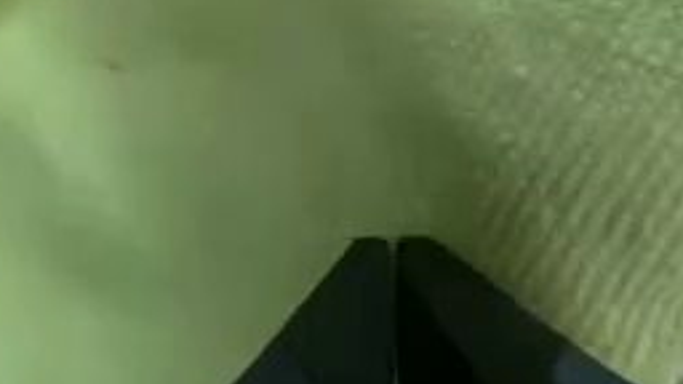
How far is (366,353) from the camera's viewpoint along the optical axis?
7.4 centimetres

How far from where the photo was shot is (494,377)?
71mm

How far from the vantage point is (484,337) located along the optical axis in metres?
0.078

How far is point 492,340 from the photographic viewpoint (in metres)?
0.077
